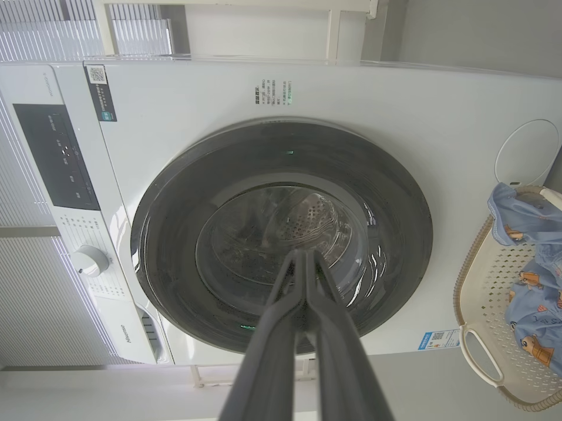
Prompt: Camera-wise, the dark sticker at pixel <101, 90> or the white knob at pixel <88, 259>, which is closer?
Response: the dark sticker

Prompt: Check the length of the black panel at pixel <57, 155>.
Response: about 15.0 centimeters

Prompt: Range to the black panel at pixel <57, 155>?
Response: about 37.8 centimeters

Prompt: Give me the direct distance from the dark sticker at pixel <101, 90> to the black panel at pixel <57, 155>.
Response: about 11.8 centimeters

